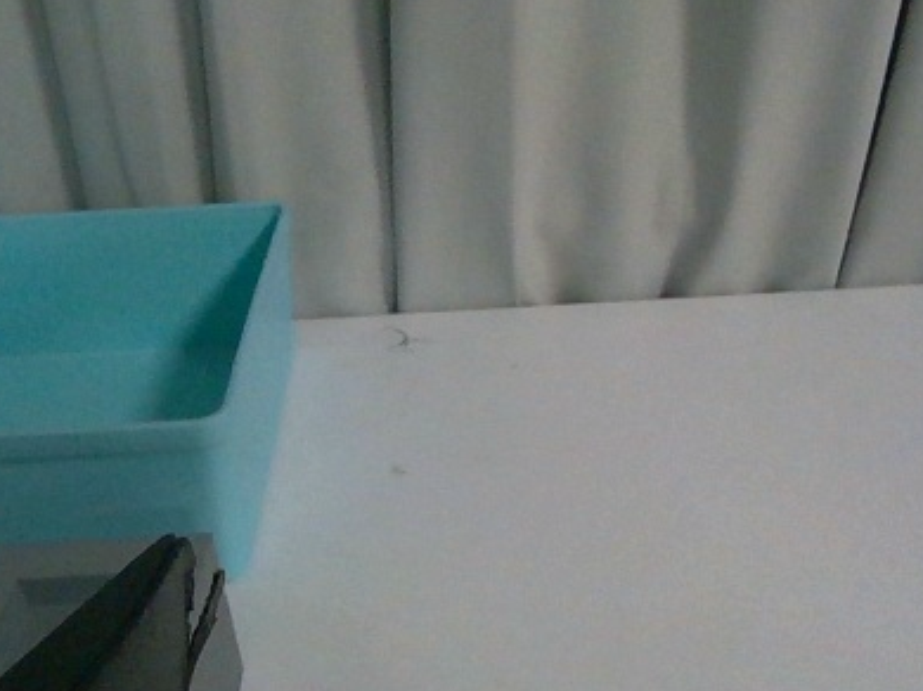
Q1. how far away is the square-recess gray cube near (20, 592) from the camera in this shot
A1. Seen from the camera, the square-recess gray cube near (20, 592) lies at a depth of 35.6 centimetres.

Q2. Tell me how to nudge the arm so it's aiming right at the square-recess gray cube near (20, 592).
A2. The end effector points straight at the square-recess gray cube near (20, 592) after shifting 17.6 centimetres to the left and 19.4 centimetres down.

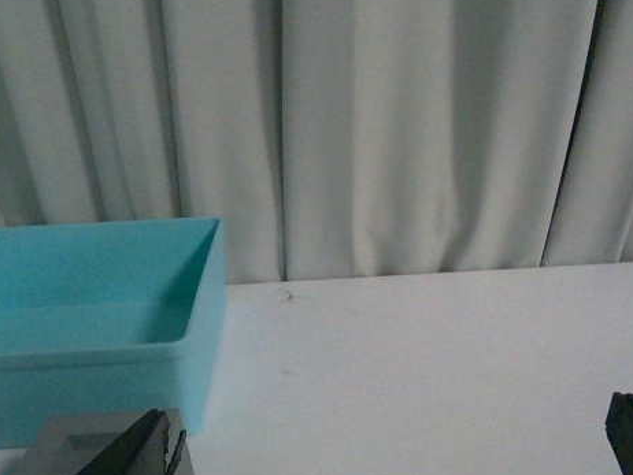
Q3. how far away is the square-recess gray cube near (67, 442) from the camera in this shot
A3. Seen from the camera, the square-recess gray cube near (67, 442) lies at a depth of 35.5 centimetres.

Q4. Tell me how to nudge the arm so it's aiming right at the square-recess gray cube near (67, 442).
A4. The end effector points straight at the square-recess gray cube near (67, 442) after shifting 17.6 centimetres to the left and 19.4 centimetres down.

